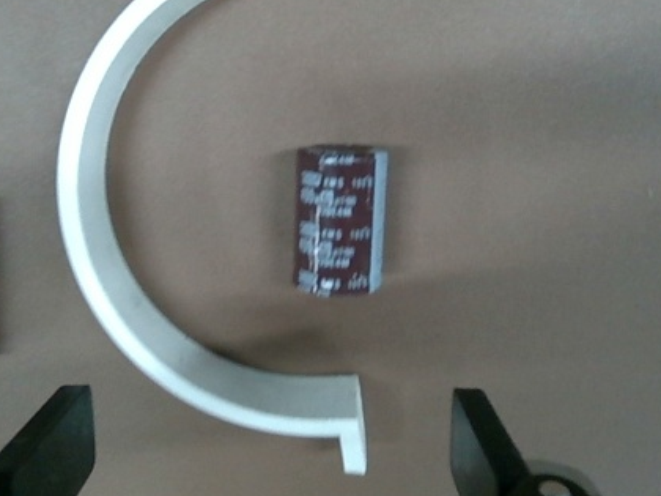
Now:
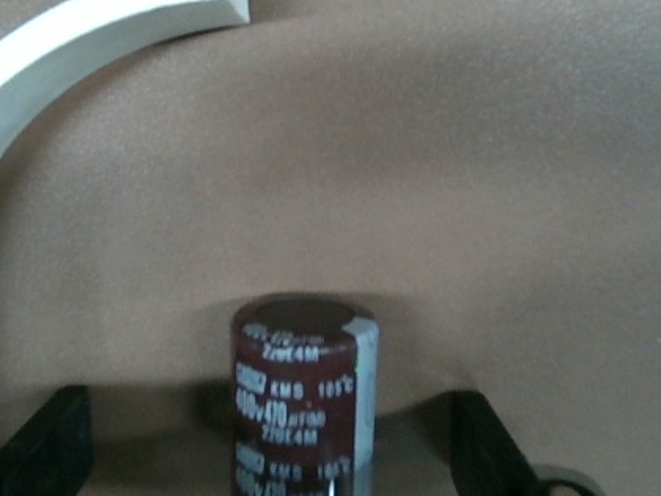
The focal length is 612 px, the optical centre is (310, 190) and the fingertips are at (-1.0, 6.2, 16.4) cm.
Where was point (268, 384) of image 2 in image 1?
[322, 180]
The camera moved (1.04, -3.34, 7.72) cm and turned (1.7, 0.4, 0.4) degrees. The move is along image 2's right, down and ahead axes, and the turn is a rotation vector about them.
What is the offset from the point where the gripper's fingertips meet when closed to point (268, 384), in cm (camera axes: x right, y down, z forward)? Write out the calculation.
Match in image 1: (322, 180)
Lens distortion: small
With the camera's turn undone = (322, 180) rotated by (-1.7, -0.4, -0.4) degrees = (318, 198)
Shift in y = 198 - 384 = -186 px
Pixels from centre = 198 - 190 = 8 px
Depth = (focal length * move down - pixels from centre * move ahead) / shift = (612 * (-3.34) - 8 * 7.72) / (-186) = (-2044.08 - 61.76) / (-186) = -2105.84 / (-186) = 11.3 cm
Right of the camera = (x - centre x) * depth / focal length = (268 - 310) * 11.3 / 612 = -0.8 cm
Down from the camera = (y - centre y) * depth / focal length = (384 - 190) * 11.3 / 612 = 3.6 cm
Offset = (right, down, depth) - fingertips = (-0.8, 3.6, 11.3) - (-1.0, 6.2, 16.4) = (0.2, -2.6, -5.1) cm
Is that point where the fingertips would close? no
